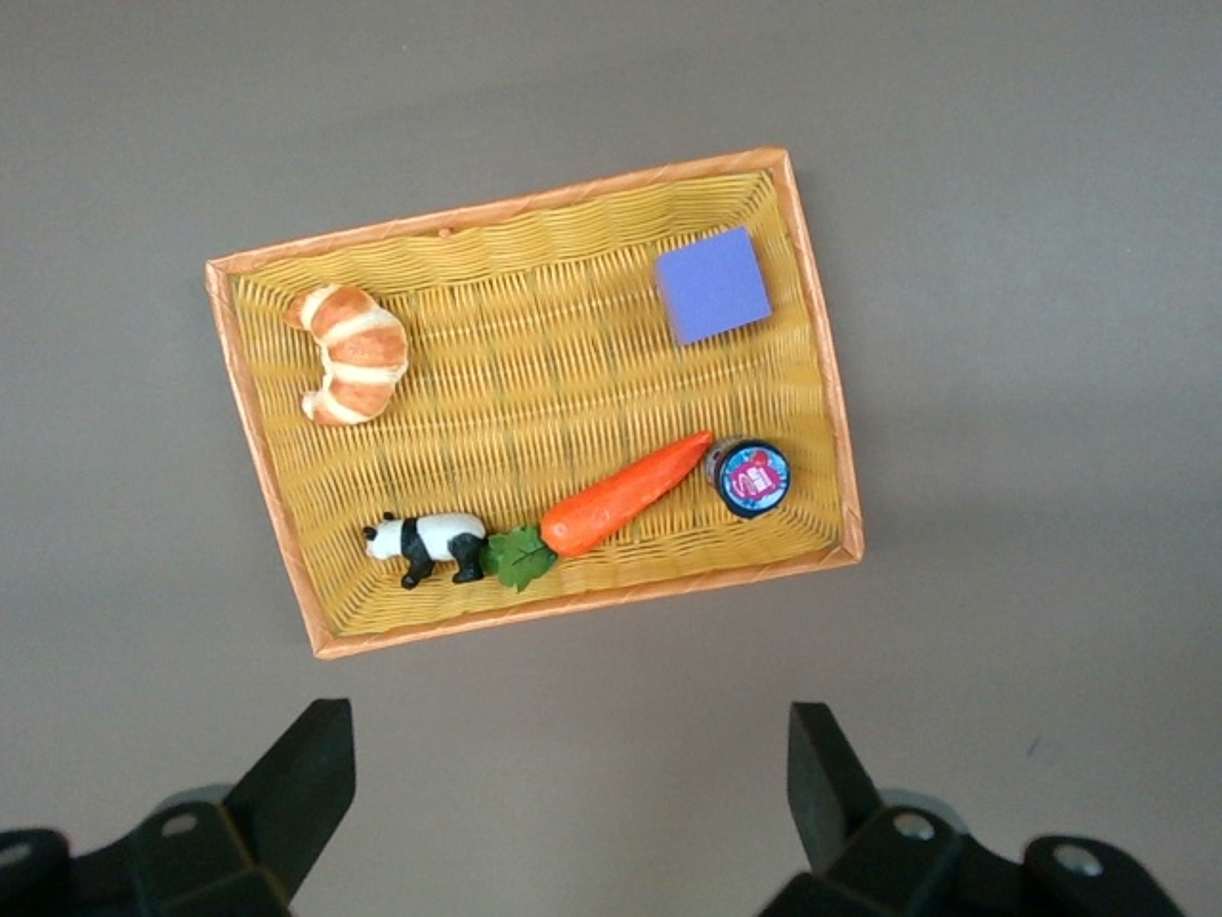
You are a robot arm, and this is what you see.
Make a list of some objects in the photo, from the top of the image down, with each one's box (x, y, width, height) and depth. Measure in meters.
- yellow wicker basket: [206, 149, 657, 508], 0.552 m
- blue block: [655, 227, 116, 117], 0.483 m
- croissant: [283, 285, 126, 141], 0.504 m
- orange carrot: [540, 432, 174, 126], 0.531 m
- toy panda: [363, 512, 124, 76], 0.537 m

